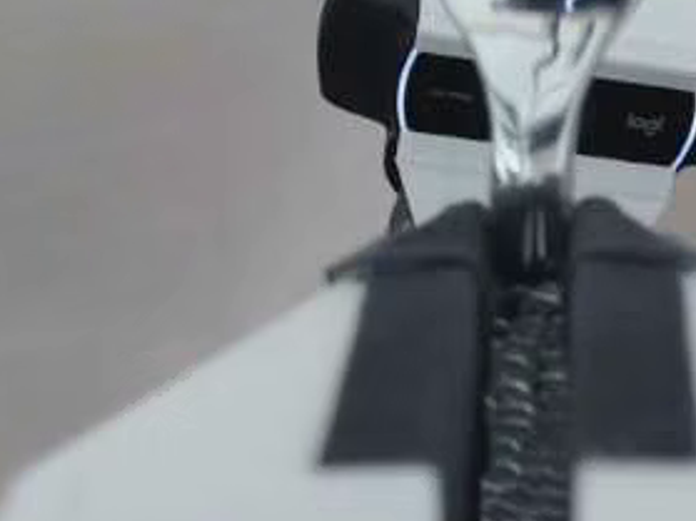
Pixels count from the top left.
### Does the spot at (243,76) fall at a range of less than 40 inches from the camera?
Yes

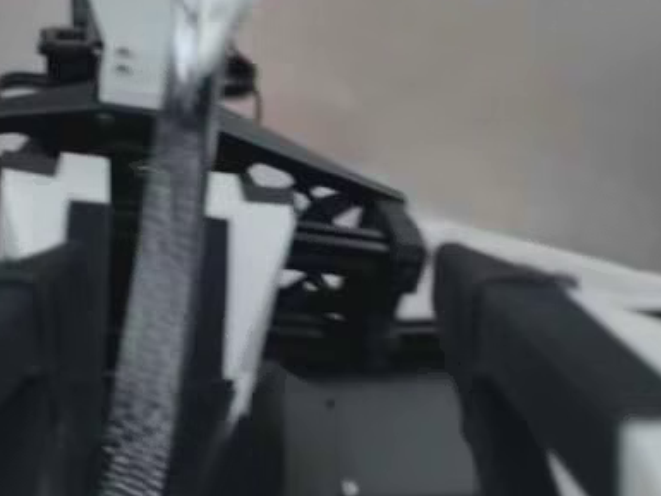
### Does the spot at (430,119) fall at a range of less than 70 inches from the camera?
Yes

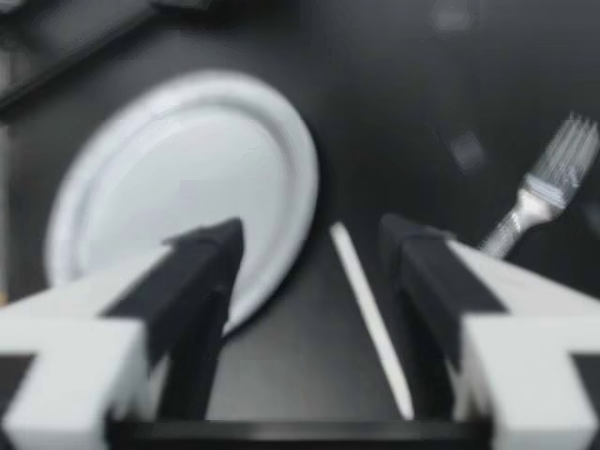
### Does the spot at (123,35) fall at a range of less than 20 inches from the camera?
No

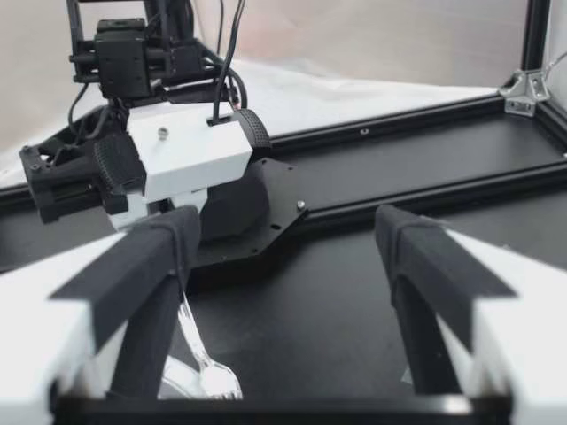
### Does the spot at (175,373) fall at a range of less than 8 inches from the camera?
No

